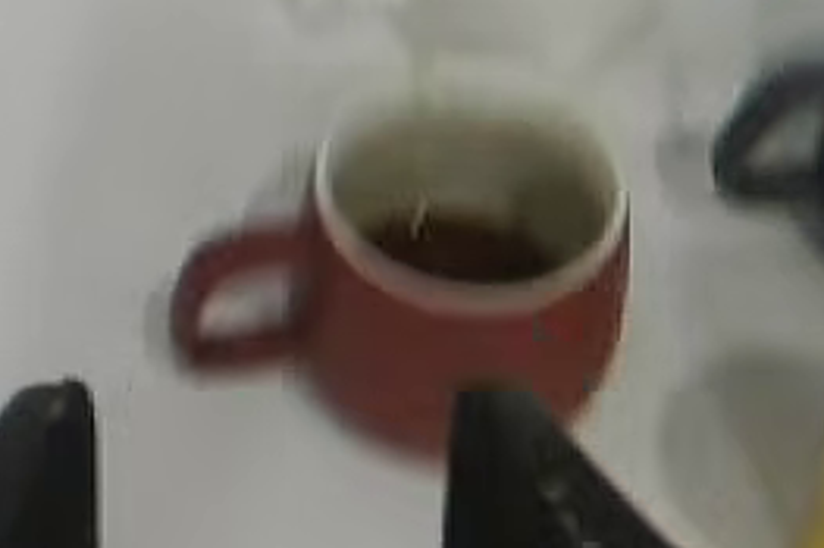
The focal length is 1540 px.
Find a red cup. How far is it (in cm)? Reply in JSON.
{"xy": [452, 258], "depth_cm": 43.5}
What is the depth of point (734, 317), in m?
0.452
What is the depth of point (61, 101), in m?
0.512
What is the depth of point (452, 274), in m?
0.432
